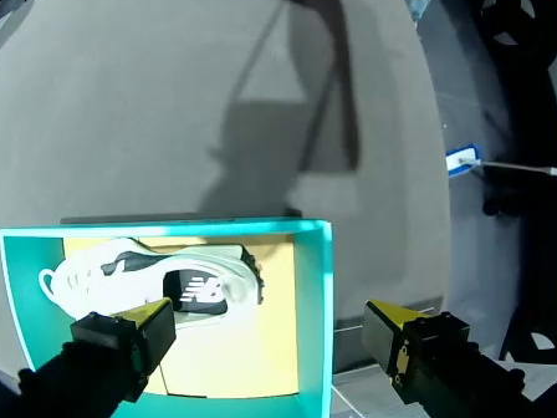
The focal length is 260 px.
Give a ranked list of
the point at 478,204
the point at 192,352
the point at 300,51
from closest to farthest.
the point at 192,352, the point at 300,51, the point at 478,204

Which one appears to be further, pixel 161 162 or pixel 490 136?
pixel 490 136

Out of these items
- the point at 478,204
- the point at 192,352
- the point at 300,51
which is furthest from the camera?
the point at 478,204

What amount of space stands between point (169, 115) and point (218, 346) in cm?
33.8

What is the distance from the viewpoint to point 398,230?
37.8cm

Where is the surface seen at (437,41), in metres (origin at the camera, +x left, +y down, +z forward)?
(-1.084, -1.151, 1.291)

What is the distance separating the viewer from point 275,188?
0.35 meters

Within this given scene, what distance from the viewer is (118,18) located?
1.050 feet

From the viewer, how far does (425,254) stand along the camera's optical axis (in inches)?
15.19

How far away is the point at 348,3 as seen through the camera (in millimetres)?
374

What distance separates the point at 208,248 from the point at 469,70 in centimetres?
206.0

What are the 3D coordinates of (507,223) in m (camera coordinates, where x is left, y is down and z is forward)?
(-1.640, 0.102, 1.349)

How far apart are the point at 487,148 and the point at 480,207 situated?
1.368 ft

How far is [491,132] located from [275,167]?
6.071 feet

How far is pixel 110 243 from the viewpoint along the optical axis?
0.29 m

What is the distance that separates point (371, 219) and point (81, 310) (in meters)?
0.42

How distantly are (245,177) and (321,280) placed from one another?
179mm

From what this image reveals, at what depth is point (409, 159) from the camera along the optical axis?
1.255 feet

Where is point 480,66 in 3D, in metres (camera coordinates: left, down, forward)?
(-1.544, -1.094, 1.344)

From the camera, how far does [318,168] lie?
362 millimetres

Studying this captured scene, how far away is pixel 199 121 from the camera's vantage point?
342 mm

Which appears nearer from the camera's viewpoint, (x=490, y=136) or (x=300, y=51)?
(x=300, y=51)
